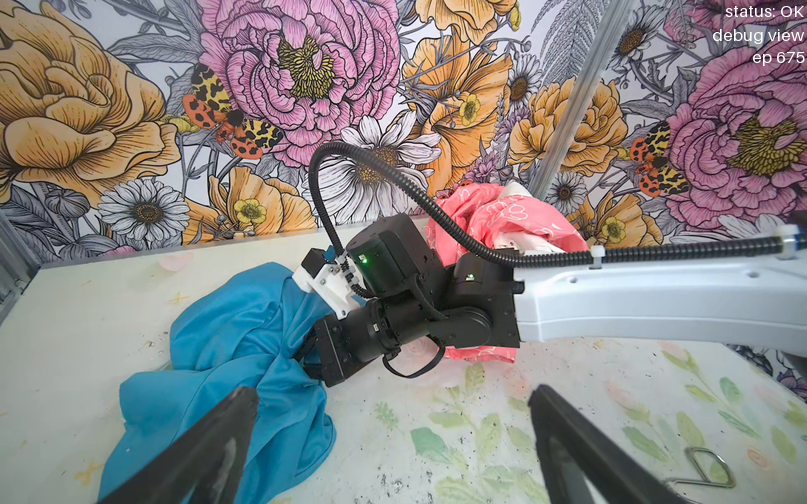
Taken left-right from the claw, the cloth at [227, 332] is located 0.212 metres left.
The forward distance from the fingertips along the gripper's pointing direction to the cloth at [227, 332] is 0.222 metres.
